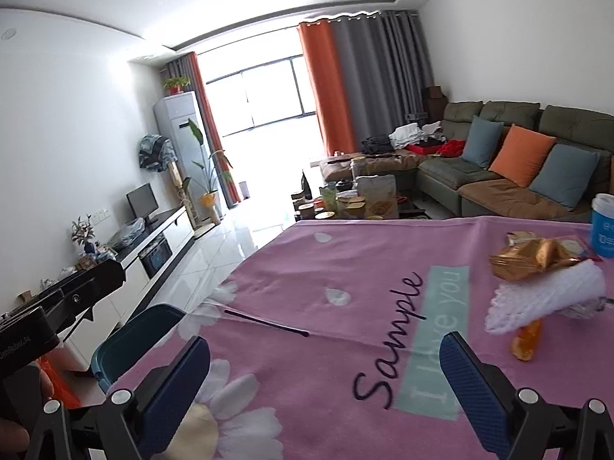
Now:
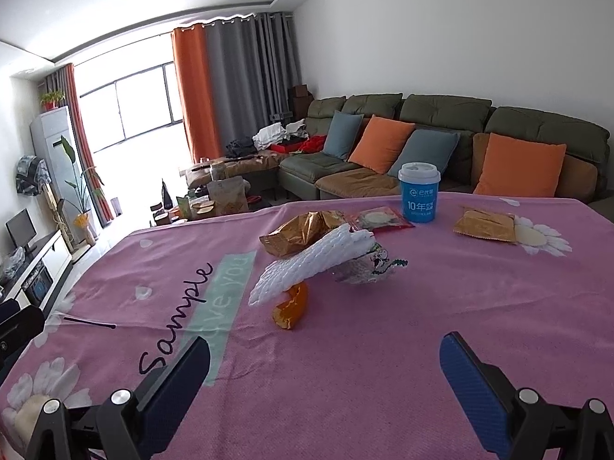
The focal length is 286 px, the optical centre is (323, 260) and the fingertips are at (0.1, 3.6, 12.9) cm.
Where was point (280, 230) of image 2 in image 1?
[515, 253]
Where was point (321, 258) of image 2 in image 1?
[573, 292]
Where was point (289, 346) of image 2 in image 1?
[529, 381]
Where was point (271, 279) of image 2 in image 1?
[520, 308]
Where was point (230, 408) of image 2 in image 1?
[480, 446]
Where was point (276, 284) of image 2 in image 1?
[528, 314]
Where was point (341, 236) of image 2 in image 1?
[591, 273]
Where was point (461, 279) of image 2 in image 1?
out of view
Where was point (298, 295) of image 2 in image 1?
[536, 325]
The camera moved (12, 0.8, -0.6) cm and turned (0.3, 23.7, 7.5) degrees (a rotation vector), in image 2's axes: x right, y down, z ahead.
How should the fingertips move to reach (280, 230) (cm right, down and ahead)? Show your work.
Match in image 1: (515, 253)
Lens distortion: too large to triangulate
Depth ~ 28.8 cm
Right of the camera = (x - centre x) * depth / focal length = (280 - 323) * 28.8 / 286 = -4.3 cm
Down from the camera = (y - centre y) * depth / focal length = (230 - 260) * 28.8 / 286 = -3.0 cm
From the fingertips = (right, down, depth) - fingertips = (-4.3, -3.0, 28.8) - (0.1, 3.6, 12.9) = (-4.4, -6.6, 15.9) cm
Between the fingers? no
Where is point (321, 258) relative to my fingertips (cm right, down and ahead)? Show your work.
Match in image 1: (573, 292)
Lens distortion: too large to triangulate
Depth ~ 22.9 cm
Right of the camera = (x - centre x) * depth / focal length = (321 - 323) * 22.9 / 286 = -0.2 cm
Down from the camera = (y - centre y) * depth / focal length = (258 - 260) * 22.9 / 286 = -0.2 cm
From the fingertips = (right, down, depth) - fingertips = (-0.2, -0.2, 22.9) - (0.1, 3.6, 12.9) = (-0.3, -3.8, 10.0) cm
Between the fingers? no
